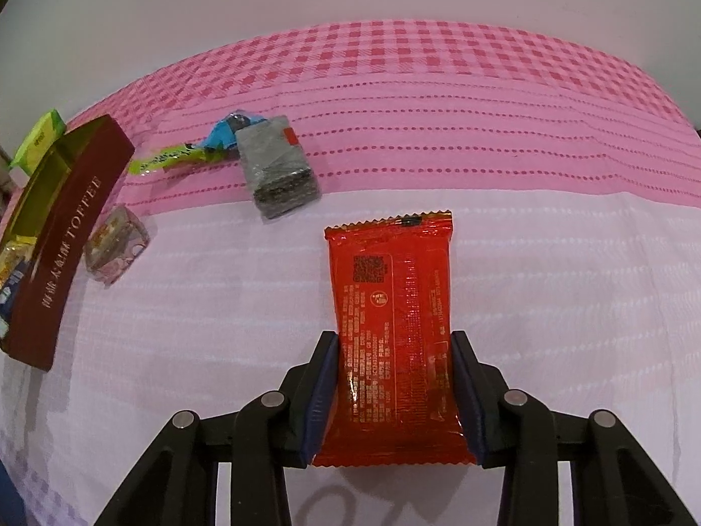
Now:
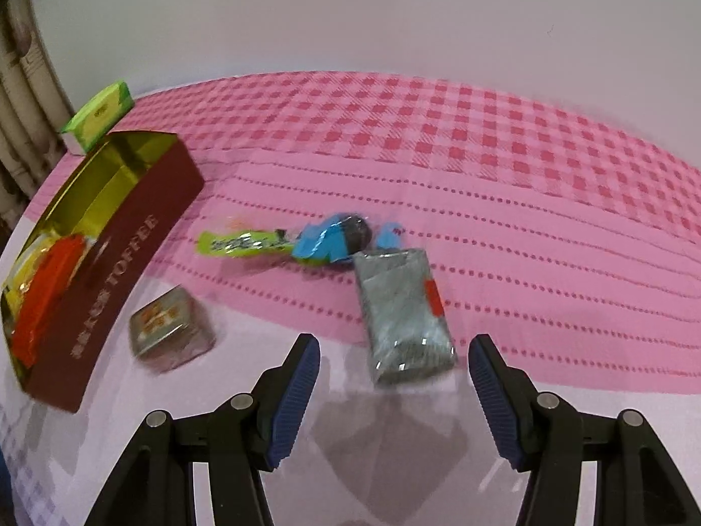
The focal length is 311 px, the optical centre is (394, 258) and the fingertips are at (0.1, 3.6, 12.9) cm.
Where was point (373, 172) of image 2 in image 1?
[257, 96]
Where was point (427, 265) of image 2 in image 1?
[288, 124]
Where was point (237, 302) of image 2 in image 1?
[164, 207]
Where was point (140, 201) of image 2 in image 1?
[86, 166]
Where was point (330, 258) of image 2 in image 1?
[223, 144]
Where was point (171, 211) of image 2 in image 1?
[111, 172]
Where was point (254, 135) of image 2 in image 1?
[168, 105]
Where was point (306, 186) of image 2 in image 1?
[208, 120]
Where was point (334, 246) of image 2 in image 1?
[224, 135]
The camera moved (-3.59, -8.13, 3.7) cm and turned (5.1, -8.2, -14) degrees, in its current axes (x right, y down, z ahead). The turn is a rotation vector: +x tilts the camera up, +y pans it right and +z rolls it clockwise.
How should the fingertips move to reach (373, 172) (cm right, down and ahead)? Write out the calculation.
In image 1: (257, 96)
Lens distortion: too large to triangulate
Depth ≈ 21.3 cm
Right of the camera = (x - centre x) · depth / focal length = (373 - 394) · 21.3 / 311 = -1.4 cm
Down from the camera = (y - centre y) · depth / focal length = (172 - 258) · 21.3 / 311 = -5.9 cm
From the fingertips = (right, down, depth) - fingertips = (-1.4, -5.9, 21.3) - (0.1, 3.6, 12.9) = (-1.5, -9.5, 8.4) cm
Between the fingers? no
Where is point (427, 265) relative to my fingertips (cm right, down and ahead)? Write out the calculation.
In image 1: (288, 124)
Lens distortion: too large to triangulate
Depth ≈ 14.4 cm
Right of the camera = (x - centre x) · depth / focal length = (427 - 394) · 14.4 / 311 = 1.5 cm
Down from the camera = (y - centre y) · depth / focal length = (265 - 258) · 14.4 / 311 = 0.3 cm
From the fingertips = (right, down, depth) - fingertips = (1.5, 0.3, 14.4) - (0.1, 3.6, 12.9) = (1.4, -3.3, 1.5) cm
Between the fingers? no
